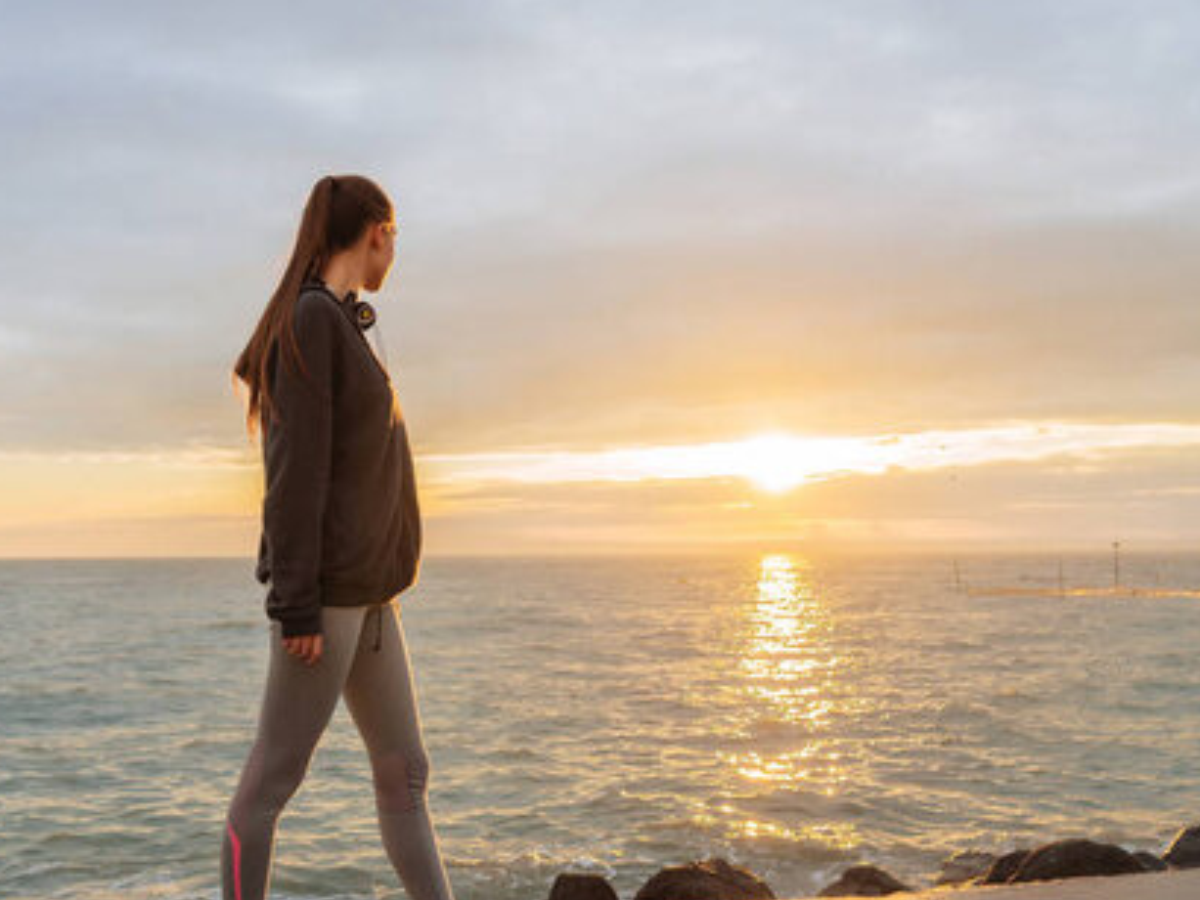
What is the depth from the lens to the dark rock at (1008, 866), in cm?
780.9
